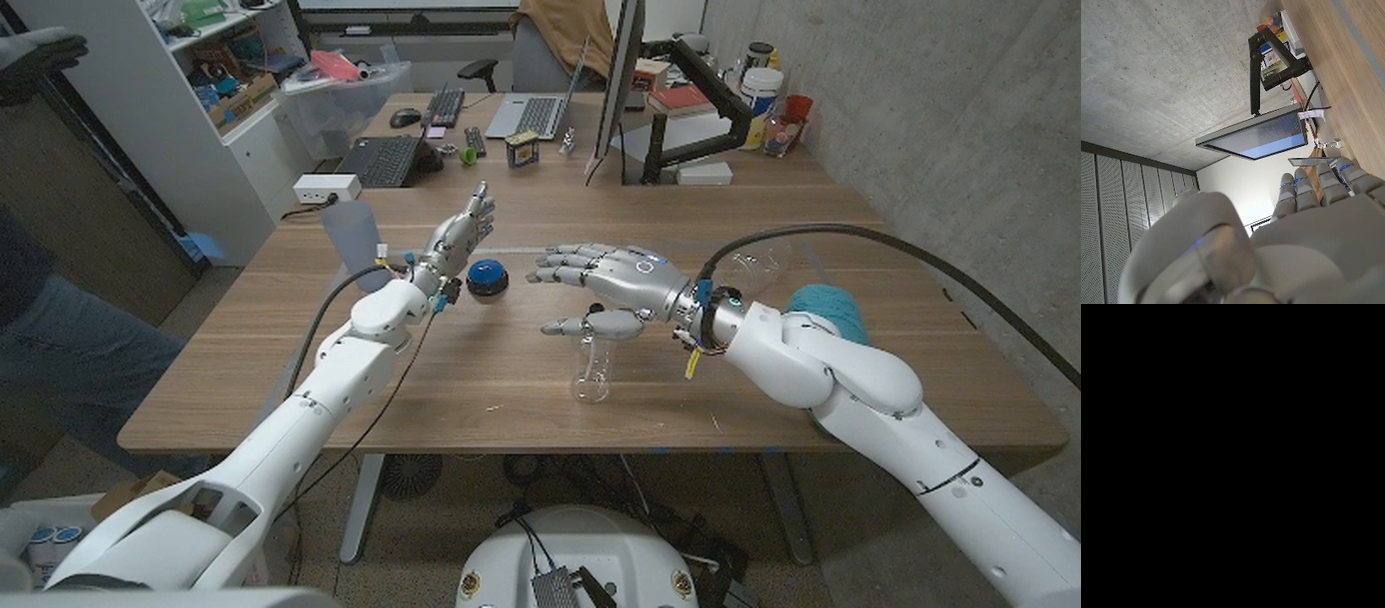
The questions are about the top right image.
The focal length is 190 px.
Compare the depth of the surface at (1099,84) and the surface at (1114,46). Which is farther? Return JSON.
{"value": "surface at (1099,84)"}
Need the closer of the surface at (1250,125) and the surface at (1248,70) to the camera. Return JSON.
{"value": "surface at (1250,125)"}
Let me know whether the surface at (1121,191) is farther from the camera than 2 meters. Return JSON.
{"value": false}
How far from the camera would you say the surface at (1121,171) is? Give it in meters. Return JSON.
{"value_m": 1.76}
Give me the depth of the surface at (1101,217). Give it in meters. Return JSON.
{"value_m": 1.47}
